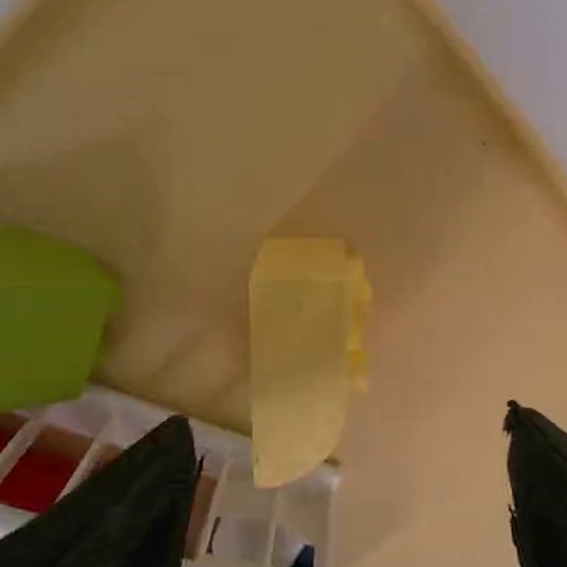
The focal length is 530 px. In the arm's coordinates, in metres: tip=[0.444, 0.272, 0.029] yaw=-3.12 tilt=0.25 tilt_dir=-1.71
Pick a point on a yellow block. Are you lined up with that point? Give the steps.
Yellow block: at (298, 367)
Going straight down, the gripper lands at: (349, 392)
Error right in the image ≈ -0.011 m
Error up in the image ≈ 0.006 m
Image right, in the arm's axes = (cos(yaw), sin(yaw)) = (cos(-3.12), sin(-3.12)) = (-1.000, -0.022)
Image up, in the arm's axes = (-sin(yaw), cos(yaw)) = (0.022, -1.000)
Move = error right · image right + error up · image up = -0.011 · (-1.000, -0.022) + 0.006 · (0.022, -1.000) = (0.011, -0.006) m
Goal = tip + move = (0.444, 0.272) + (0.011, -0.006) = (0.455, 0.266) m
Distance to move = √(0.011² + (-0.006)²) = 0.013 m
Lined up (within 0.02 m)? 0.013 < 0.02, so yes
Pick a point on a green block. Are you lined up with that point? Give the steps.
Green block: at (31, 326)
Going straight down, the gripper lands at: (349, 392)
Error right in the image ≈ -0.067 m
Error up in the image ≈ 0.014 m
Image right, in the arm's axes = (cos(yaw), sin(yaw)) = (cos(-3.12), sin(-3.12)) = (-1.000, -0.022)
Image up, in the arm's axes = (-sin(yaw), cos(yaw)) = (0.022, -1.000)
Move = error right · image right + error up · image up = -0.067 · (-1.000, -0.022) + 0.014 · (0.022, -1.000) = (0.067, -0.013) m
Goal = tip + move = (0.444, 0.272) + (0.067, -0.013) = (0.511, 0.259) m
Distance to move = √(0.067² + (-0.013)²) = 0.068 m
Lined up (within 0.02 m)? 0.068 ≥ 0.02, so no
